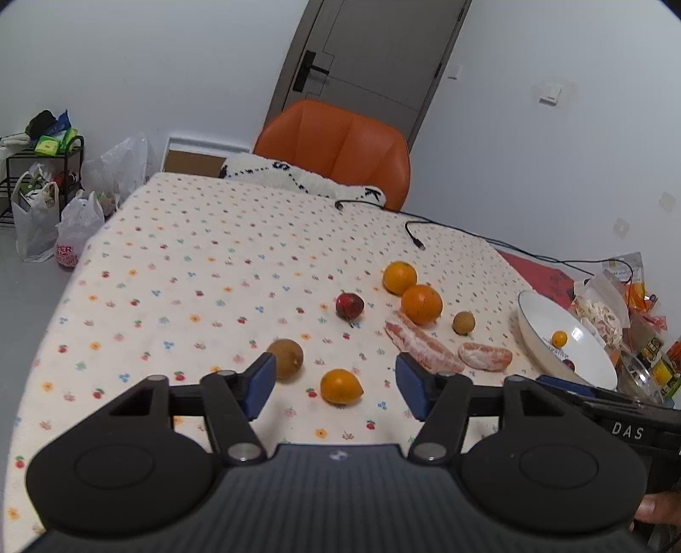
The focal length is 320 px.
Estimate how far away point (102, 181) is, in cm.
114.6
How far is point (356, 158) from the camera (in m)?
0.941
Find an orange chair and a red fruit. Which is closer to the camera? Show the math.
Orange chair: pixel (336, 149), depth ≈ 94.5 cm
Red fruit: pixel (350, 305), depth ≈ 28.2 cm
Depths: 28.2 < 94.5
Closer: red fruit
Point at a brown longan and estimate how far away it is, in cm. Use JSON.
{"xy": [286, 358], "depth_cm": 20.2}
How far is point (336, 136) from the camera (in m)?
0.929
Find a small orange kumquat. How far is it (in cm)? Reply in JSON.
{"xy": [340, 386], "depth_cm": 20.3}
